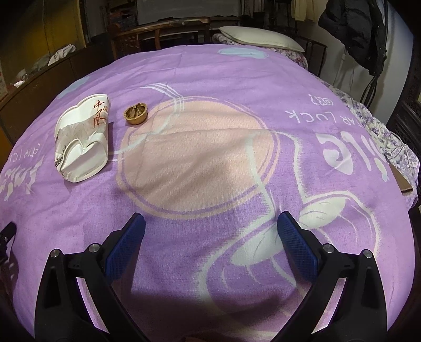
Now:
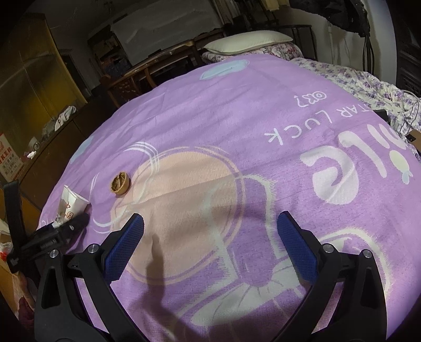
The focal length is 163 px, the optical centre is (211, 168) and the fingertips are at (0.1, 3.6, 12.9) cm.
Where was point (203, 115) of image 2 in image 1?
[230, 80]
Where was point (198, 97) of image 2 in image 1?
[222, 65]
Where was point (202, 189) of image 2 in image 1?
[240, 133]
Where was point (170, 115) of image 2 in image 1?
[191, 72]
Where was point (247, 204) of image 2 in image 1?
[281, 150]
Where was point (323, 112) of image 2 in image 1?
[330, 113]
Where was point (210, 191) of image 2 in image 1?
[249, 135]
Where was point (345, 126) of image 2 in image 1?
[345, 128]
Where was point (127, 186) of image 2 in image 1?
[144, 117]
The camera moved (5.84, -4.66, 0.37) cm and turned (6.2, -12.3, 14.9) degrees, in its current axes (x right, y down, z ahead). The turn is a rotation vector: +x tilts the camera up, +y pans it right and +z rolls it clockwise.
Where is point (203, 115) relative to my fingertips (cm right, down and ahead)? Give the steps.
Same point in image 1: (230, 80)
Lens distortion: large, but it has little effect on this depth
With the camera's turn undone = (230, 80) rotated by (-6.2, 12.3, -14.9) degrees = (243, 93)
Shift in x = 243 - 203 = 40 px
Pixels from centre = 243 - 211 = 32 px
Depth = (focal length * move right - pixels from centre * move ahead) / shift = (163 * 5.84 - 32 * 0.37) / 40 = (951.92 - 11.84) / 40 = 940.08 / 40 = 23.5 cm
Right of the camera ≈ -1.1 cm
Down from the camera ≈ -8.0 cm
Offset = (right, down, depth) - fingertips = (-1.1, -8.0, 23.5) - (0.1, 3.6, 12.9) = (-1.2, -11.6, 10.6) cm
Is that point where the fingertips would close? no
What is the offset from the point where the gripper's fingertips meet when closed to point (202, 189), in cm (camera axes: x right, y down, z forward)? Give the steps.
Same point in image 1: (240, 133)
Lens distortion: small
With the camera's turn undone = (240, 133) rotated by (-6.2, 12.3, -14.9) degrees = (268, 138)
Shift in x = 268 - 202 = 66 px
Pixels from centre = 268 - 211 = 57 px
Depth = (focal length * move right - pixels from centre * move ahead) / shift = (163 * 5.84 - 57 * 0.37) / 66 = (951.92 - 21.09) / 66 = 930.83 / 66 = 14.1 cm
Right of the camera = (x - centre x) * depth / focal length = (202 - 211) * 14.1 / 163 = -0.8 cm
Down from the camera = (y - centre y) * depth / focal length = (189 - 168) * 14.1 / 163 = 1.8 cm
Offset = (right, down, depth) - fingertips = (-0.8, 1.8, 14.1) - (0.1, 3.6, 12.9) = (-0.9, -1.8, 1.2) cm
Is that point where the fingertips would close? no
